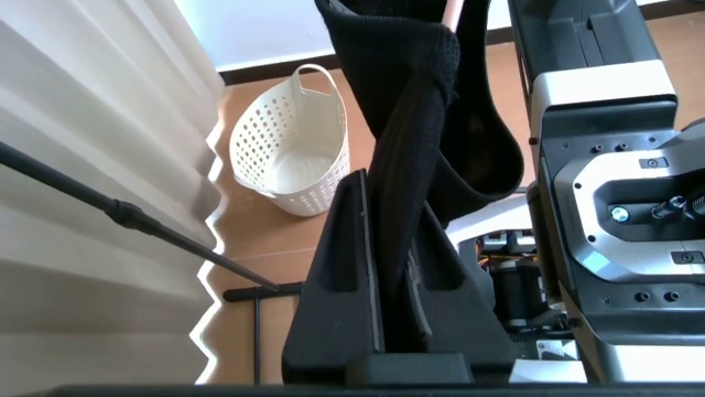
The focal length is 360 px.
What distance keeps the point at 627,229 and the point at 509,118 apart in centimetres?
113.1

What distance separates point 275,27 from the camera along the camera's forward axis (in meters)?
1.46

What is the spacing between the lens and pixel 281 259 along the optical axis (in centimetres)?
132.2

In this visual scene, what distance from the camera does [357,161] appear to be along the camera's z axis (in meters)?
1.45

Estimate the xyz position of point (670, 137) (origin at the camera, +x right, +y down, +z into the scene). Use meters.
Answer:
(0.369, -0.071, 0.406)

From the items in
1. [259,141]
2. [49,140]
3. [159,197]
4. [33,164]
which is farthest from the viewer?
[259,141]

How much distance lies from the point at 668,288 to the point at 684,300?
0.02m

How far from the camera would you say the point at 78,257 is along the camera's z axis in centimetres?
73.0

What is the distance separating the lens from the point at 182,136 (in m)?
1.10

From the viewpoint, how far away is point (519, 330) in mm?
930

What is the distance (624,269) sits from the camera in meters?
0.36

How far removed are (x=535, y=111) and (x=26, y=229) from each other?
2.760ft

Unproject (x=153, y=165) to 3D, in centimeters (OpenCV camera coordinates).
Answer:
(-51.5, -8.7, 94.2)

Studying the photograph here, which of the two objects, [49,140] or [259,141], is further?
[259,141]

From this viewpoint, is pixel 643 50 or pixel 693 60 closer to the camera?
pixel 643 50

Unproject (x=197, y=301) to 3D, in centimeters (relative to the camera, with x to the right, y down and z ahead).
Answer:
(-49.6, 33.7, 117.2)

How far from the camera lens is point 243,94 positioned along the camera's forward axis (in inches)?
65.04

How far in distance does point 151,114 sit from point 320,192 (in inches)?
20.63

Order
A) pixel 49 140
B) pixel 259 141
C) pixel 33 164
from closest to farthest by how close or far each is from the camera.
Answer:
pixel 33 164 → pixel 49 140 → pixel 259 141

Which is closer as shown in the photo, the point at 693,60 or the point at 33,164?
the point at 33,164

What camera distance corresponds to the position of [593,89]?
1.382ft

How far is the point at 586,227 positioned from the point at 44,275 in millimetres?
871

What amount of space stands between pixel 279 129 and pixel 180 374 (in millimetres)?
849
